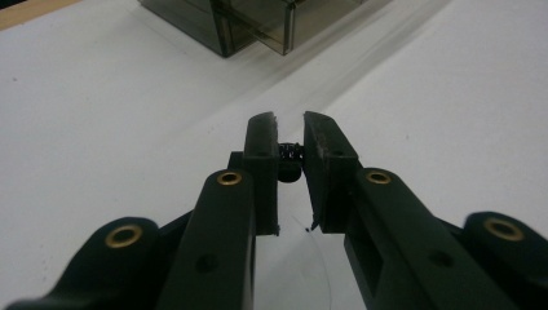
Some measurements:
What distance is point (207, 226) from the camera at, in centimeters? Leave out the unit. 6
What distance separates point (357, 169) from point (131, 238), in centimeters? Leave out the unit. 6
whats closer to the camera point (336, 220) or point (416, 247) point (416, 247)
